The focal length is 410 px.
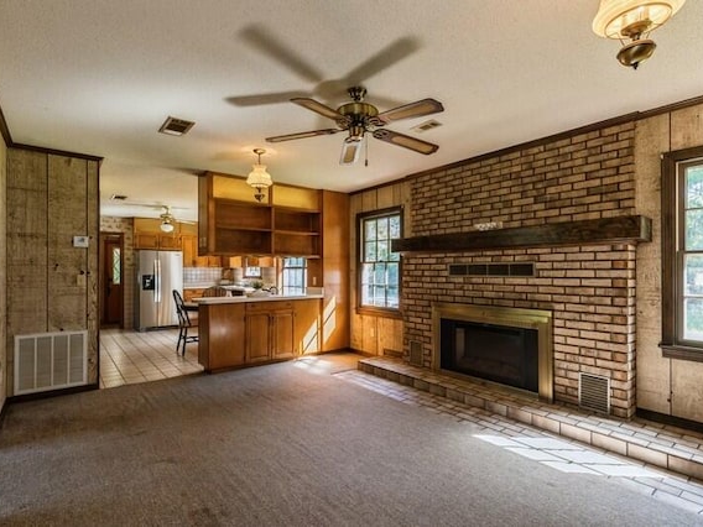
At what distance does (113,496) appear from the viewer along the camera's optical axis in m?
2.31

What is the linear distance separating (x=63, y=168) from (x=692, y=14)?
521cm

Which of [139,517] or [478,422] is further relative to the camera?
[478,422]

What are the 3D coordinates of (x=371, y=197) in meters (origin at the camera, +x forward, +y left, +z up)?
(6.14, -0.30, 1.00)

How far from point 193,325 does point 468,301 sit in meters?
6.21

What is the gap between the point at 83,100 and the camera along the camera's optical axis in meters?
2.97

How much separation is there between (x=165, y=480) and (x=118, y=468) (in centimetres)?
41

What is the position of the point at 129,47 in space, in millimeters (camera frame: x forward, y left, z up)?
(2280, 1263, 1228)

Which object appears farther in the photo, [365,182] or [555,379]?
[365,182]

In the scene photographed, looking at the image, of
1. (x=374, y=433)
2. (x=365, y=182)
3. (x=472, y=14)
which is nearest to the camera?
(x=472, y=14)

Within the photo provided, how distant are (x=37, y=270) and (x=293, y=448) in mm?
3234

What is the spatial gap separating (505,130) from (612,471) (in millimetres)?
2773

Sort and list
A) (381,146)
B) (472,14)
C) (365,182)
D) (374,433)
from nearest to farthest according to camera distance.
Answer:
1. (472,14)
2. (374,433)
3. (381,146)
4. (365,182)

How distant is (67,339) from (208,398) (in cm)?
165

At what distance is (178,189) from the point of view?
6.22 m

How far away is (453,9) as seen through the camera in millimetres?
1994

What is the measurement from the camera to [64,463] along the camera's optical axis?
2.71 m

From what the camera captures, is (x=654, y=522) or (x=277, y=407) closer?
(x=654, y=522)

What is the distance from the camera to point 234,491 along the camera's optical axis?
238 centimetres

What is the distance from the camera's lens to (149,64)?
2474 mm

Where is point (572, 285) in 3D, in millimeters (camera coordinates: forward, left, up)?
(3693, -1971, -193)

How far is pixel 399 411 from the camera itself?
378 cm

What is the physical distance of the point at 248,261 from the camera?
364 inches
